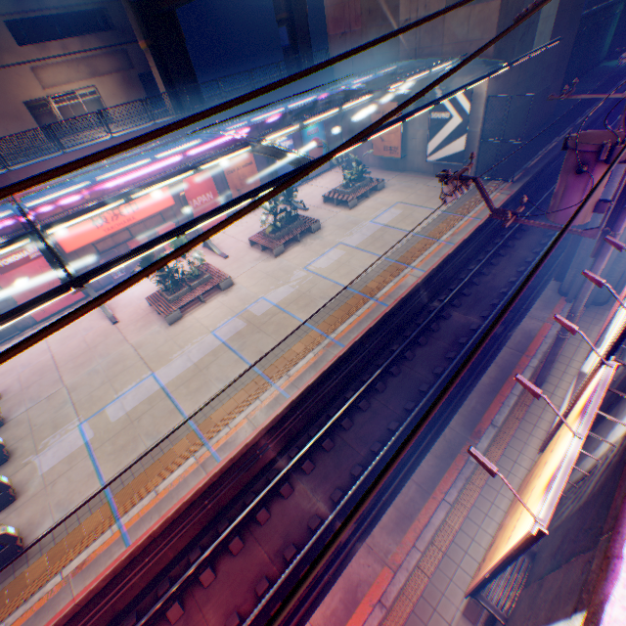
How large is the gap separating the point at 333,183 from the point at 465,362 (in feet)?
86.7

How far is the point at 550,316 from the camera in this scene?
1199 cm

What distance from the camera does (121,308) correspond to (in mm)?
17562

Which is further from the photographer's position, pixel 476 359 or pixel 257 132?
pixel 257 132

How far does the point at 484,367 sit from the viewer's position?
12109 mm

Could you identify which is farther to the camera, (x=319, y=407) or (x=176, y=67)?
(x=176, y=67)

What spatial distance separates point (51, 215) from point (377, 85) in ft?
70.0

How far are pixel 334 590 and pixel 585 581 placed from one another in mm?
5932

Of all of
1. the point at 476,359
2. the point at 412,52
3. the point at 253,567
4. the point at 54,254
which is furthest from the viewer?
the point at 412,52

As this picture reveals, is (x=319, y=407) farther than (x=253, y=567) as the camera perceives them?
Yes

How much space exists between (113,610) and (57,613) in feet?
4.47

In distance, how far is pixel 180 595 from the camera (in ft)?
28.5

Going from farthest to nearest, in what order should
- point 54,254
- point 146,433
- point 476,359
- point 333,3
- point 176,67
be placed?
point 176,67, point 333,3, point 476,359, point 146,433, point 54,254

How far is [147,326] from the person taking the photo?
1594 cm

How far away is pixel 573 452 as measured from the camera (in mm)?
3416

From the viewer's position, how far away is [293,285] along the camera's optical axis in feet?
53.6

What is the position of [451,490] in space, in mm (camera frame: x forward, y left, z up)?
(8305, -3672, -4710)

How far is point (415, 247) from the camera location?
1695 centimetres

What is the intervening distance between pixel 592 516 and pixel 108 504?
11837 mm

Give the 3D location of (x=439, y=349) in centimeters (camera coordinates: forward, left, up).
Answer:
(1325, -536, -155)

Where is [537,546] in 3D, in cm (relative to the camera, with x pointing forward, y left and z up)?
(614, -441, -458)

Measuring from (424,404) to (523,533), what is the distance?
28.0 feet

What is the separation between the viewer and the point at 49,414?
1271cm
